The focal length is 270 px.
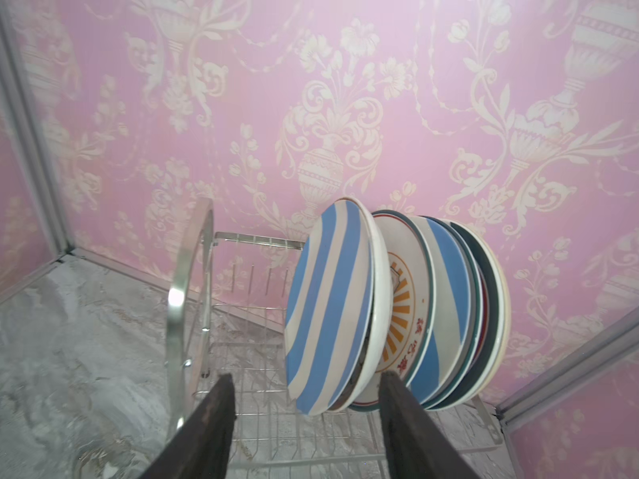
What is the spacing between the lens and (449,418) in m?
0.633

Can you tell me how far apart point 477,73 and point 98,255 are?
2.934 ft

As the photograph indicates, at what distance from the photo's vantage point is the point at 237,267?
630mm

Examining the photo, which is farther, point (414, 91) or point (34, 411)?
point (34, 411)

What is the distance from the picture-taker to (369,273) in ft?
0.696

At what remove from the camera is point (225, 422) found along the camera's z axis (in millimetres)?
82

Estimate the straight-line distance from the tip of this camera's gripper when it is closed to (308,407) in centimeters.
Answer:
17.7

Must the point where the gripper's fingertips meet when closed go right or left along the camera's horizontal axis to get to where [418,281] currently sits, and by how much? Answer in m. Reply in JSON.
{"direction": "right", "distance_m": 0.097}

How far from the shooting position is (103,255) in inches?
27.12

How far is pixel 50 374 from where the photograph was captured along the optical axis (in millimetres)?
465

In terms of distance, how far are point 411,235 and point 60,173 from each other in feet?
2.530

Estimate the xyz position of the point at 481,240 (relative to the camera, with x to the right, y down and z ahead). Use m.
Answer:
(0.159, 0.001, 0.273)

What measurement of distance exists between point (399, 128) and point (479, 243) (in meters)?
0.221

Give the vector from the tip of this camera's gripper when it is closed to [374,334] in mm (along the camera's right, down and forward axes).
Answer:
(46, 18, 108)

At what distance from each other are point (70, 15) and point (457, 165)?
0.667m

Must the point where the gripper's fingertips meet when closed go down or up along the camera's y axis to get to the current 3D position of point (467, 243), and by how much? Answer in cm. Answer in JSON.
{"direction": "up", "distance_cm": 4.5}

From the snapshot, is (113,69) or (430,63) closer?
(430,63)

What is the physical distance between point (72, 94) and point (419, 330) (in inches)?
27.38

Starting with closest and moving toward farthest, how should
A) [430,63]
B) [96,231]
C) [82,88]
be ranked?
1. [430,63]
2. [82,88]
3. [96,231]

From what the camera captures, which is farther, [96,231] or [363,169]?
[96,231]

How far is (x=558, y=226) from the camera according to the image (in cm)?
44.9

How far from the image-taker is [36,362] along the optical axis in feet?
1.546

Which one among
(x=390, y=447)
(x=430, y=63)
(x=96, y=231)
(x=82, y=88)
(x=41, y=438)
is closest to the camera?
(x=390, y=447)

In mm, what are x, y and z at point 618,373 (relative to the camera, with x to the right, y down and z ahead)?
(546, 229, 525)

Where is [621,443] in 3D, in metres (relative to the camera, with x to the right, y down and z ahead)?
(0.513, 0.326, 0.492)

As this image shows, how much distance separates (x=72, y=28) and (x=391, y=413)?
67.3 cm

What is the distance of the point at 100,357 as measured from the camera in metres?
0.508
